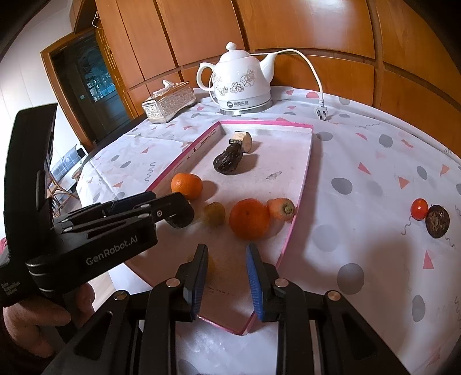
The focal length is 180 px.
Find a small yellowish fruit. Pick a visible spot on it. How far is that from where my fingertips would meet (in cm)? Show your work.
Where the fingertips would meet: pixel (228, 250), depth ≈ 12.9 cm
Small yellowish fruit: pixel (215, 213), depth ≈ 18.1 cm
Ahead = object depth − fingertip depth = 18.1 − 12.9 = 5.2 cm
Right of the fingertips ≈ -1.3 cm
Down from the fingertips ≈ -2.4 cm
Distance = √(ahead² + right² + down²) = √(5.2² + (-1.3)² + (-2.4)²) = 5.9 cm
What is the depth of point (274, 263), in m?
0.151
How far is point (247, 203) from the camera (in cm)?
16.1
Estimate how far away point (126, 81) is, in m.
0.924
